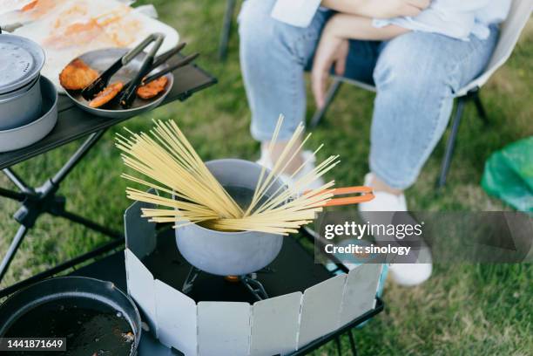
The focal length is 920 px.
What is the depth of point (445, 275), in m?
1.64
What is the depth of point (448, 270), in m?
1.65
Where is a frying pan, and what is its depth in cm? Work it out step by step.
Pixel: (122, 76)
Endpoints: (65, 90), (168, 92)
Size in pixels = sqrt((168 - 65)^2 + (92 - 90)^2) = 103 px
Real size ≈ 14.7 cm
Distance = focal length * real size / size in pixels = 920 * 14.7 / 103 = 131.3 cm
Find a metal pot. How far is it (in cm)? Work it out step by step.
Pixel: (230, 243)
Endpoints: (221, 275), (243, 160)
Size in pixels = sqrt((243 - 221)^2 + (275 - 160)^2) = 117 px
Real size ≈ 14.6 cm
Distance = focal length * real size / size in pixels = 920 * 14.6 / 117 = 114.8 cm
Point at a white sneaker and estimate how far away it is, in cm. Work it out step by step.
Pixel: (385, 218)
Endpoints: (365, 175), (421, 283)
Size in pixels = sqrt((421 - 365)^2 + (283 - 175)^2) = 122 px
Real size ≈ 21.4 cm
Distance = focal length * real size / size in pixels = 920 * 21.4 / 122 = 161.4 cm
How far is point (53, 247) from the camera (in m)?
1.63
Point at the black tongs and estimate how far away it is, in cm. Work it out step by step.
Pixel: (124, 62)
Endpoints: (82, 95), (164, 36)
Size in pixels = sqrt((164 - 82)^2 + (95 - 36)^2) = 101 px
Real size ≈ 13.8 cm
Distance = focal length * real size / size in pixels = 920 * 13.8 / 101 = 125.7 cm
